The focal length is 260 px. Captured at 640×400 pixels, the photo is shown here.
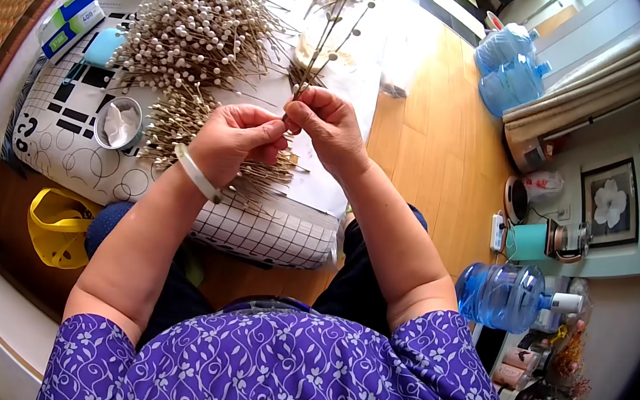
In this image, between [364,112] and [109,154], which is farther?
[364,112]

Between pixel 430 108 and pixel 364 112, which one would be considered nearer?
pixel 364 112

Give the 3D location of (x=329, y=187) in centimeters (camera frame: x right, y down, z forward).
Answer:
(1.6, -1.9, 41.6)

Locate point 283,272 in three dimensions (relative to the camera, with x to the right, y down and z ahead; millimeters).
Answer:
(-105, 216, 752)

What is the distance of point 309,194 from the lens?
0.400 metres

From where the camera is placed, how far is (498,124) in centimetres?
119.7

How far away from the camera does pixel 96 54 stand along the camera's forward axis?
10.89 inches

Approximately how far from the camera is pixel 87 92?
27.3 cm

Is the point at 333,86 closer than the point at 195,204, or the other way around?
the point at 195,204

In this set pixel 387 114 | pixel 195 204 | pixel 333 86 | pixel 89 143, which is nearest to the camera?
pixel 195 204

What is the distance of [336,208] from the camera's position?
0.422 metres

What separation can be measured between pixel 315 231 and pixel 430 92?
98.6cm

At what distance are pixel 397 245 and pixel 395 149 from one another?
0.722 m

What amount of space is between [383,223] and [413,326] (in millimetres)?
126

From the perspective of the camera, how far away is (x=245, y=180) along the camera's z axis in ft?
1.152

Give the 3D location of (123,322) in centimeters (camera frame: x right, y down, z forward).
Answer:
(-20.1, 13.8, 19.4)

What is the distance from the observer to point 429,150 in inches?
39.77

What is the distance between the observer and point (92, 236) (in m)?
0.233

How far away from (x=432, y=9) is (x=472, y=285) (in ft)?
5.254

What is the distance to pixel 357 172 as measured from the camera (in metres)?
0.289

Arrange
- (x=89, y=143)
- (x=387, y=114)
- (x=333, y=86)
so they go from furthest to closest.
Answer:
(x=387, y=114), (x=333, y=86), (x=89, y=143)

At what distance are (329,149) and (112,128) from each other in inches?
12.44

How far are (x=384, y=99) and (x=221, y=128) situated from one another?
0.865 m
